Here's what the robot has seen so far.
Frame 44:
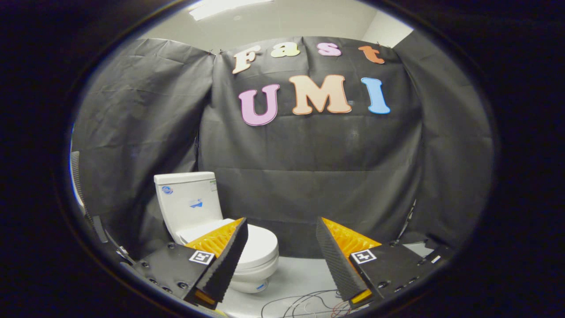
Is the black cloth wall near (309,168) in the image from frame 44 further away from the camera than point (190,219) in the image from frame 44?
Yes
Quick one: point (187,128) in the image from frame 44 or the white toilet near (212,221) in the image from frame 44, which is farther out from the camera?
Point (187,128) in the image from frame 44 is farther.
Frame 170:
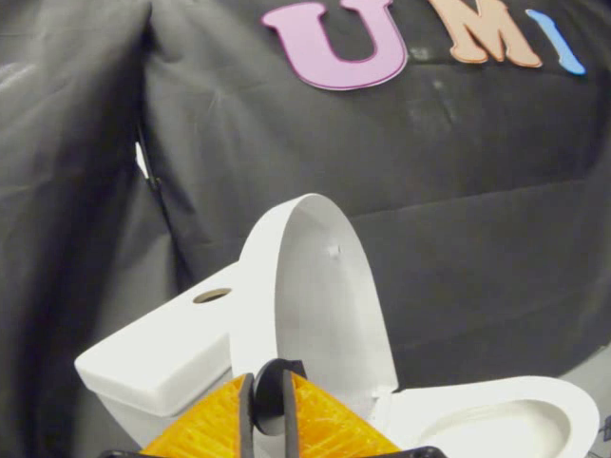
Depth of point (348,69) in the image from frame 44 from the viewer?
I'd say 67.5 cm.
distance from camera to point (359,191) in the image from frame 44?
Estimated at 72.8 cm.
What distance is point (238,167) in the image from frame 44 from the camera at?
Somewhere near 90.8 cm.
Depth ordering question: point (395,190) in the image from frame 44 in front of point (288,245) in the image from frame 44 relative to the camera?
Yes
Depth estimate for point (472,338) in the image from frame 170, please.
Point (472,338) in the image from frame 170 sits about 67.9 cm away.
